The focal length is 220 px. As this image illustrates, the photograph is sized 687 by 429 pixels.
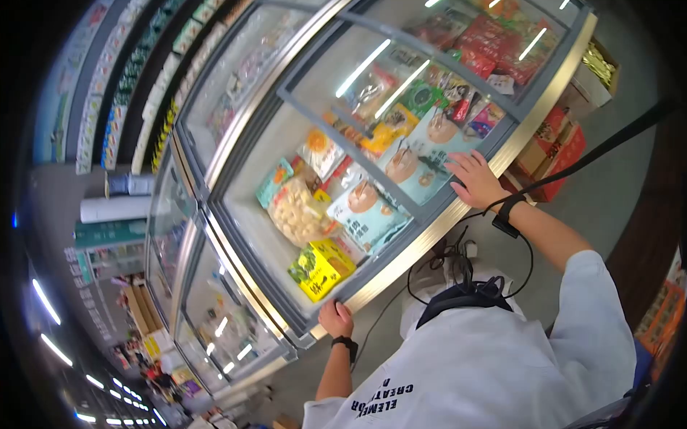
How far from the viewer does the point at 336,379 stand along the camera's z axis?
43.0cm

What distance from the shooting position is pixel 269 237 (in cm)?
89.0

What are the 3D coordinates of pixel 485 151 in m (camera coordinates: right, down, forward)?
(0.335, -0.154, 0.435)

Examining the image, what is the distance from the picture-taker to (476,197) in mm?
411

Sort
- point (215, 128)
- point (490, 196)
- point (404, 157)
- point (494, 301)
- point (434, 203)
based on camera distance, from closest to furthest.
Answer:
point (494, 301) → point (490, 196) → point (434, 203) → point (404, 157) → point (215, 128)

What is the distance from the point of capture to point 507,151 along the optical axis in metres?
0.404

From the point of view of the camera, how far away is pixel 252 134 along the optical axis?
2.507 feet

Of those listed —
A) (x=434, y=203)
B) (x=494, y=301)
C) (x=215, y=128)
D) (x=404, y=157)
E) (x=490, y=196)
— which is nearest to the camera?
(x=494, y=301)

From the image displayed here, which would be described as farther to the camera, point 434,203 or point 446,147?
point 446,147

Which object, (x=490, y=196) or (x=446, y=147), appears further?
(x=446, y=147)

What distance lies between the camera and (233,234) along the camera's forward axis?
82.6cm

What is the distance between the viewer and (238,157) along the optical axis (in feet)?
2.624

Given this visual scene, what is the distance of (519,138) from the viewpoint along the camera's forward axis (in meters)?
0.386

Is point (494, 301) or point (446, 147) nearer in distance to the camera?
point (494, 301)

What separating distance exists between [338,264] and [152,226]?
1.804 meters

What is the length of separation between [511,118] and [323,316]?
0.758 metres

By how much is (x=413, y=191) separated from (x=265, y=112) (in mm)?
593

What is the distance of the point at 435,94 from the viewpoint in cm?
76.7

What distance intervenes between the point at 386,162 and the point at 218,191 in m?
0.701

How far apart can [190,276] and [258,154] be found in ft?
2.859

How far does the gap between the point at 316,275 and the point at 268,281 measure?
0.182 m

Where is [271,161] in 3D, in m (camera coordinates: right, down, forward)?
(-0.320, -0.234, 0.937)

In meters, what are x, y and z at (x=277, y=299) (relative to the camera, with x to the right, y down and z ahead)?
(-0.244, 0.307, 0.743)
